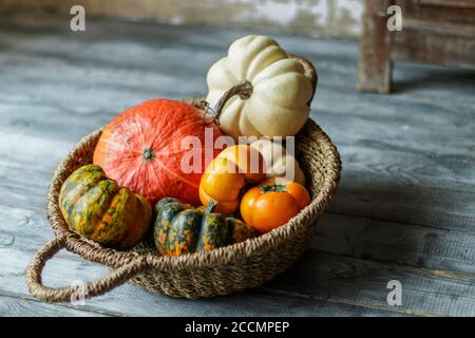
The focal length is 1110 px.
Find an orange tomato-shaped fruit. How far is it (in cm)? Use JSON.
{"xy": [272, 203], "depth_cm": 141.7}
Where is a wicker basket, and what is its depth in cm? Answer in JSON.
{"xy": [197, 264], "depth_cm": 133.0}
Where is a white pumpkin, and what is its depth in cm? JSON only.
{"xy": [262, 88], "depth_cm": 155.3}
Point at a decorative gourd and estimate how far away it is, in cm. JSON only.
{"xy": [156, 150], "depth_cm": 150.7}
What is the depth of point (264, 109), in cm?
155.1
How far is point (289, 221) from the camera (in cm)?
137.9
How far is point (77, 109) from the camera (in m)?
2.052
